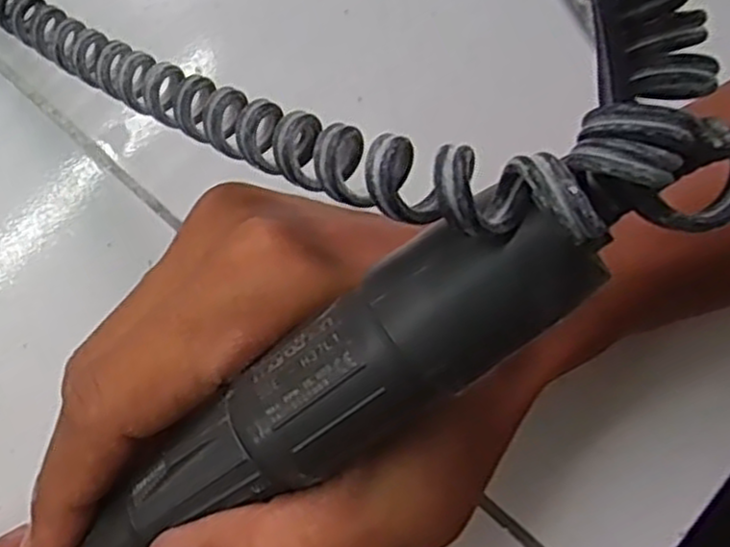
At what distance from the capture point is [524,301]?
14.2cm

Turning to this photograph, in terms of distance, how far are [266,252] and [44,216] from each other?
0.117 meters

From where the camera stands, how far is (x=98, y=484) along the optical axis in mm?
168

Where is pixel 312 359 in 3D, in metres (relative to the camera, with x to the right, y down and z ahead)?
(-0.012, 0.017, 0.153)

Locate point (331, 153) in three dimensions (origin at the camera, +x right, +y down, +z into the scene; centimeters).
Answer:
(-0.8, -2.3, 14.6)

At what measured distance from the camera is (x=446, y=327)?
0.144 metres

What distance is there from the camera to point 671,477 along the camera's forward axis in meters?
0.348

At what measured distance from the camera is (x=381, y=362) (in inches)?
5.78

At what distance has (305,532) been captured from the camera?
157mm

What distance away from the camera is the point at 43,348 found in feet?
0.771

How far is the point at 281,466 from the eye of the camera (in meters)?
0.158

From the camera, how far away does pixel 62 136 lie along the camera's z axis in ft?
0.809

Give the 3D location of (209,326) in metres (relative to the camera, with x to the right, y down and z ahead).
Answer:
(-0.034, 0.011, 0.161)
